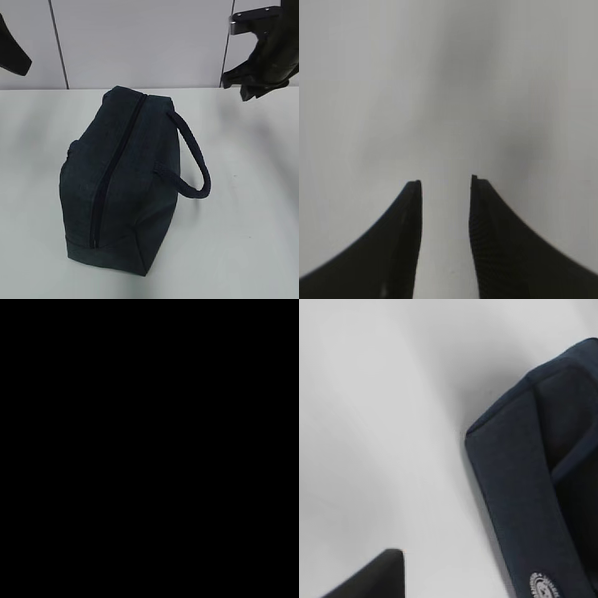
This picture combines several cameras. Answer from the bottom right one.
(1) In the wrist-mounted camera's picture, how far above or below the tool's aim does the round white logo seen at (545, 592) appear, in millimetres? Answer in JSON. Count up as positive.
Solution: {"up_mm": -141}
(2) Is the round white logo seen at (545, 592) right of the gripper or left of it? Answer in JSON.
Solution: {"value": "right"}
(3) how much further forward from the jaw tips to the round white logo seen at (545, 592)
Use millimetres. Answer in JSON.
Solution: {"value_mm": 164}
